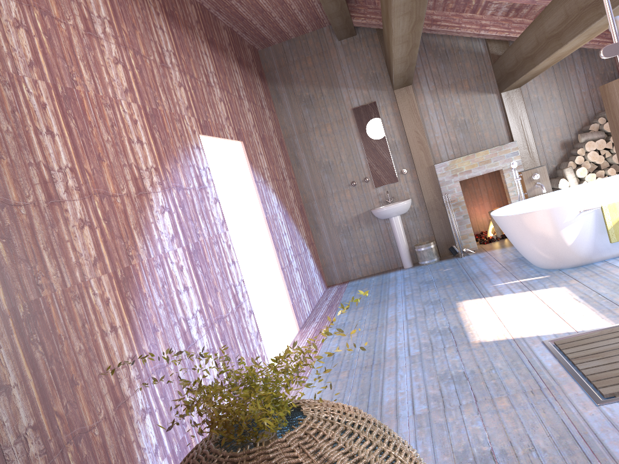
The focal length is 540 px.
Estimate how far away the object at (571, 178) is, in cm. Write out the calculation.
Edge pixels: (566, 168), (574, 186)
Physical size ≈ 26.6 cm
Size in the image = √((574 − 566)² + (186 − 168)²) = 20 px
Distance from the camera = focal length × physical size / size in the image = 540 × 26.6 / 20 = 718.2 cm
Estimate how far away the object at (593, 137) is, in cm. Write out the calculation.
Edge pixels: (577, 138), (606, 134)
Physical size ≈ 36.8 cm
Size in the image = √((606 − 577)² + (138 − 134)²) = 29 px
Distance from the camera = focal length × physical size / size in the image = 540 × 36.8 / 29 = 685.2 cm
